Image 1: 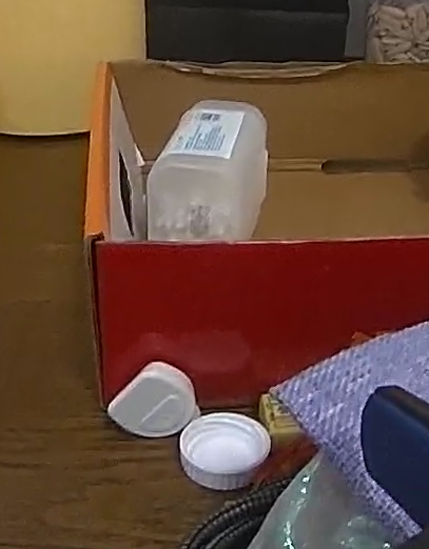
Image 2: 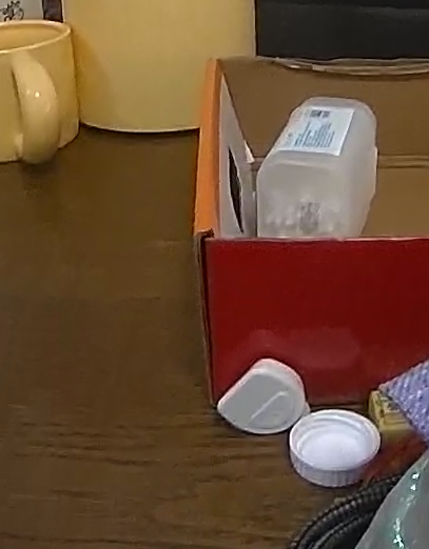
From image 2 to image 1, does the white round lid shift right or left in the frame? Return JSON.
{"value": "left"}

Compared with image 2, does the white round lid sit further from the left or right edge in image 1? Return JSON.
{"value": "right"}

